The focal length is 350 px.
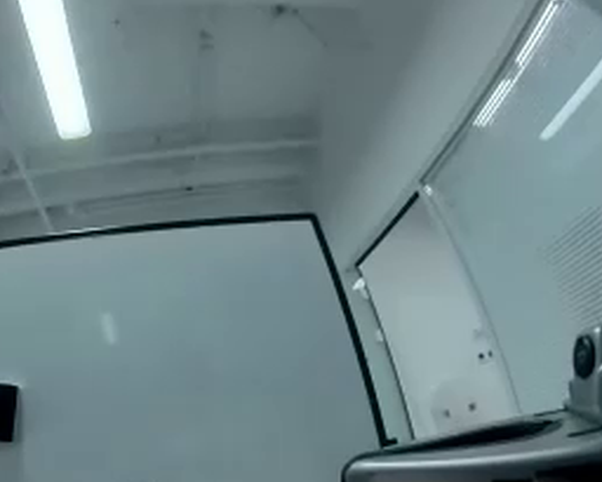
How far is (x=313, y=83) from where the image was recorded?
2.783 meters

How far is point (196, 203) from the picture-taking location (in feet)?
9.808

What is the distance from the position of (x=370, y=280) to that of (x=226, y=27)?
1.996 meters

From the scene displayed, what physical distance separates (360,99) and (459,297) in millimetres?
1421

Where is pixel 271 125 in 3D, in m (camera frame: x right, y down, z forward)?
(-0.203, -0.932, 2.964)

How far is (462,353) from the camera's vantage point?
6.916 feet

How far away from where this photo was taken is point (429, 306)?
231.6 centimetres

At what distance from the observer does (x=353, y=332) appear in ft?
2.677

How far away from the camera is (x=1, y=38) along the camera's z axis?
1.473 m

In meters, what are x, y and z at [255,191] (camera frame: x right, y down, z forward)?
(-0.395, -0.448, 3.279)

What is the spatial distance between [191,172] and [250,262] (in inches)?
89.24

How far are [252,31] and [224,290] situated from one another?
212.2cm

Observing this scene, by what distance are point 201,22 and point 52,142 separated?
4.331ft

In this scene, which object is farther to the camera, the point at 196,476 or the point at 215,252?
the point at 215,252

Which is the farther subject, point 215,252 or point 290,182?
point 290,182

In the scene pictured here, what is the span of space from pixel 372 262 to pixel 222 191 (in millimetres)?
1373

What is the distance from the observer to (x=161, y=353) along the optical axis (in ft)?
2.052

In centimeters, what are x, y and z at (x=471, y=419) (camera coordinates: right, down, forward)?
(108.9, 99.0, 205.8)

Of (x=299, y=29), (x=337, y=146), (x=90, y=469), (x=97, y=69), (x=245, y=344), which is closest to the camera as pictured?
(x=90, y=469)

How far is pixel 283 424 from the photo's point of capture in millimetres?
642

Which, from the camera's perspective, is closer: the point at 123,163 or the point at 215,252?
the point at 215,252

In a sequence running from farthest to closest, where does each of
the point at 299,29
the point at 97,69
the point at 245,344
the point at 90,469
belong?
1. the point at 299,29
2. the point at 97,69
3. the point at 245,344
4. the point at 90,469

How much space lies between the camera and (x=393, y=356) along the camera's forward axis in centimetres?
258.6
